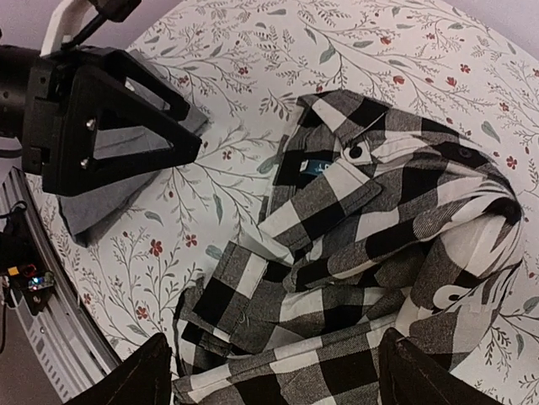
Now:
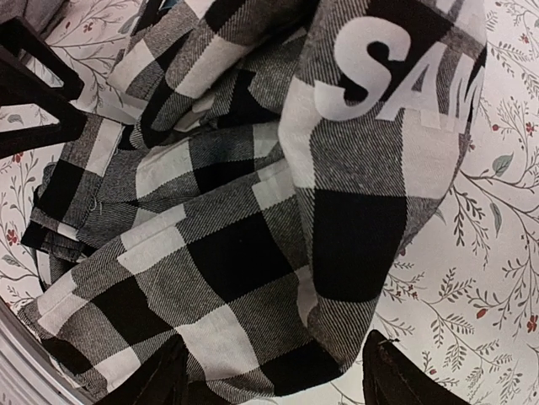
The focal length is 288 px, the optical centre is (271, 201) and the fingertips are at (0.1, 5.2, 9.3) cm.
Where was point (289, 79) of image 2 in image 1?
[400, 276]
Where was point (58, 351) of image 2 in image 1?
out of view
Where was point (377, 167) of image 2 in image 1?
[440, 338]
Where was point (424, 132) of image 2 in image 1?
[471, 315]
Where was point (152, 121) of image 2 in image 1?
[307, 283]
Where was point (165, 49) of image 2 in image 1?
[309, 215]
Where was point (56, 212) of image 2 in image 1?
[211, 319]
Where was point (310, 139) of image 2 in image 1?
[410, 326]
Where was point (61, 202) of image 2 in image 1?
[216, 312]
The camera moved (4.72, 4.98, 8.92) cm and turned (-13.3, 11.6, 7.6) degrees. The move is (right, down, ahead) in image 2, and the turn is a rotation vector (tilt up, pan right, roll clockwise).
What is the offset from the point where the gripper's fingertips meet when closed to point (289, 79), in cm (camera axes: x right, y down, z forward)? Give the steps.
Match in image 1: (400, 276)
Lens distortion: too large to triangulate
Estimated depth ≈ 11.9 cm
Right of the camera ≈ 0.8 cm
Down from the camera ≈ -5.3 cm
From the fingertips = (right, down, depth) − fingertips = (0.8, -5.3, 11.9) − (0.1, 5.2, 9.3) = (0.7, -10.5, 2.6) cm
Between the fingers? no
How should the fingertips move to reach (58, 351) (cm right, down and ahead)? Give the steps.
Match in image 1: out of view, so can't triangulate
Estimated depth ≈ 13.3 cm
Right of the camera ≈ -13.8 cm
Down from the camera ≈ 9.7 cm
From the fingertips = (right, down, depth) − fingertips = (-13.8, 9.7, 13.3) − (0.1, 5.2, 9.3) = (-13.9, 4.5, 4.0) cm
Between the fingers? no
